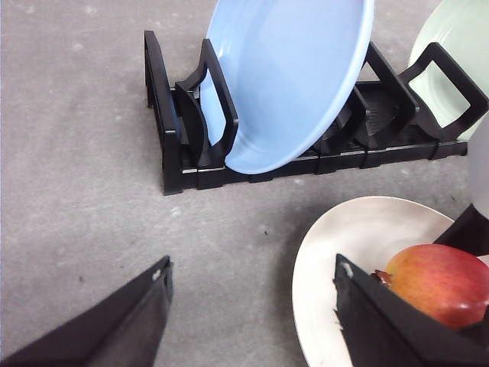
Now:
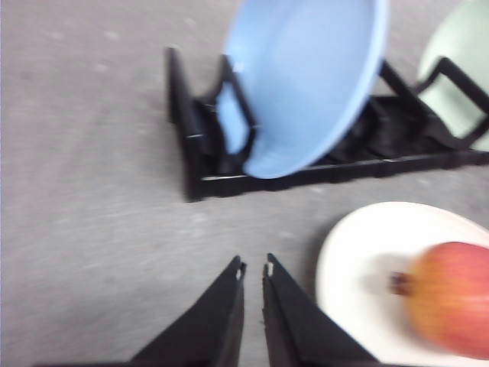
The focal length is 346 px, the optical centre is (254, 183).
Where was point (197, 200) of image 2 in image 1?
[176, 193]
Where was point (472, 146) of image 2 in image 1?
[458, 137]
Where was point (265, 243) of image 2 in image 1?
[243, 237]
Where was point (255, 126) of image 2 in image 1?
[236, 120]
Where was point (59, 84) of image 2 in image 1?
[32, 65]
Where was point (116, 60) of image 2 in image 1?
[93, 39]
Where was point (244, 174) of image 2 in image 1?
[226, 167]
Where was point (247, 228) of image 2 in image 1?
[226, 222]
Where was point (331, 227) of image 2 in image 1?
[310, 221]
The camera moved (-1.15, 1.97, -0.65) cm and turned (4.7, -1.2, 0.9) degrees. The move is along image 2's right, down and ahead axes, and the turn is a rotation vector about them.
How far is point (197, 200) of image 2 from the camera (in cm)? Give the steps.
Same point in image 1: (176, 193)
Lens distortion: small
With the camera's turn undone = (176, 193) rotated by (-4.7, 1.2, -0.9) degrees = (184, 223)
Shift in y = 223 - 200 = 23 px
Pixels from centre = 223 - 183 = 40 px
Depth = (focal length * move down - pixels from centre * move ahead) / shift = (346 * 1.97 - 40 * (-0.65)) / 23 = (681.62 - (-26)) / 23 = 707.62 / 23 = 30.8 cm
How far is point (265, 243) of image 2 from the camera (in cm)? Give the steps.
Same point in image 1: (243, 237)
Lens distortion: small
With the camera's turn undone = (243, 237) rotated by (-4.7, 1.2, -0.9) degrees = (251, 267)
Shift in y = 267 - 243 = 24 px
Pixels from centre = 267 - 183 = 84 px
Depth = (focal length * move down - pixels from centre * move ahead) / shift = (346 * 1.97 - 84 * (-0.65)) / 24 = (681.62 - (-54.6)) / 24 = 736.22 / 24 = 30.7 cm
